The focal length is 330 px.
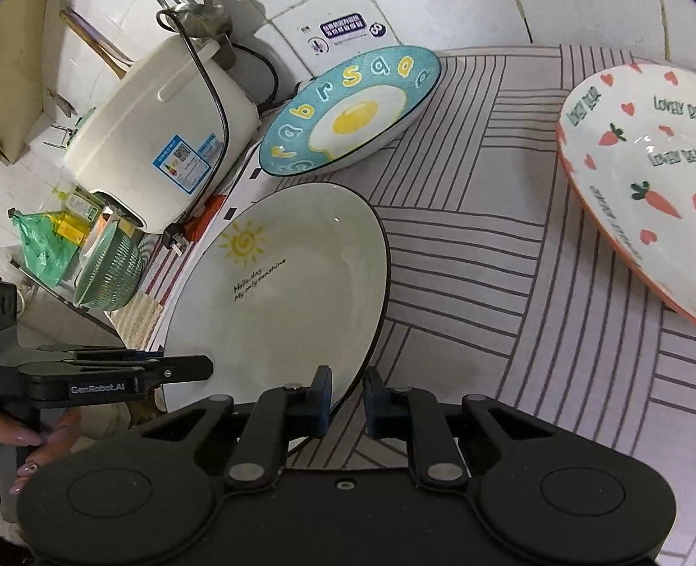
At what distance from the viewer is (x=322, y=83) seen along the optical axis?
35.3 centimetres

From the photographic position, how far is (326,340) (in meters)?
0.180

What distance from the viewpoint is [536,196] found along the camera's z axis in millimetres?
171

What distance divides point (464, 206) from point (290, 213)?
0.384 ft

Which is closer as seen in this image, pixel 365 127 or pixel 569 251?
pixel 569 251

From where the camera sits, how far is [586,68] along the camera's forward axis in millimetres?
191

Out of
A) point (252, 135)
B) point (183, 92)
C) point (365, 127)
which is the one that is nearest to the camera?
point (365, 127)

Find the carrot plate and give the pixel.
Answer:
(642,176)

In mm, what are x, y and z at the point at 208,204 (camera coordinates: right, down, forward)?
(-186, -106, 412)

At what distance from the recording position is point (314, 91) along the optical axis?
357 millimetres

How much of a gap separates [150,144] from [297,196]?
245 millimetres

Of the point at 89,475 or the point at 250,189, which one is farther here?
the point at 250,189

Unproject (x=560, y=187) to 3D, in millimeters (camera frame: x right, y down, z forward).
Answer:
(126, -58, 165)

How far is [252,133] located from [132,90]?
7.40 inches

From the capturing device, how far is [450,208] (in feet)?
0.658

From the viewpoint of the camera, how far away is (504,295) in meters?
0.155

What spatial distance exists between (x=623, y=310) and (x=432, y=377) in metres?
0.101

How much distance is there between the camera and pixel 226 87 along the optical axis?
377 mm
